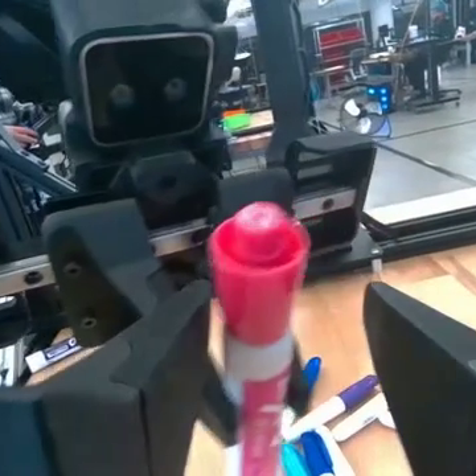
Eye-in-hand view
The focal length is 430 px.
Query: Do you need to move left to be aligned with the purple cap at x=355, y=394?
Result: No
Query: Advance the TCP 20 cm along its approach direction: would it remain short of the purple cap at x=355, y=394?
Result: No
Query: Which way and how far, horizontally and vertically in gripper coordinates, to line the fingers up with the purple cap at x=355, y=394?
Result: 7.3 cm to the right, then 16.9 cm down
